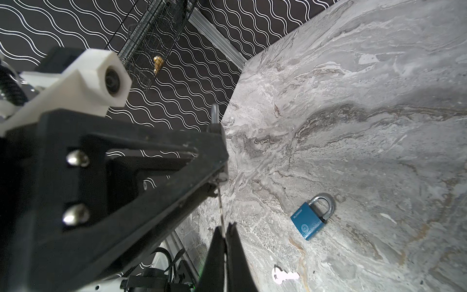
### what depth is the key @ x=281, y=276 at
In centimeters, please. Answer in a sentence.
The range from the camera to the key @ x=281, y=276 is 24 centimeters.

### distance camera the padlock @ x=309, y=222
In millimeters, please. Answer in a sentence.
Relative to the camera, the padlock @ x=309, y=222 sits at a depth of 233 millimeters.

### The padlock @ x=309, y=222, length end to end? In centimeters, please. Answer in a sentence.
The real-world length of the padlock @ x=309, y=222 comes to approximately 7 centimeters.

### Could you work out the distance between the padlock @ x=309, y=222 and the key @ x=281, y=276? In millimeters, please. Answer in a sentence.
The padlock @ x=309, y=222 and the key @ x=281, y=276 are 88 millimeters apart.

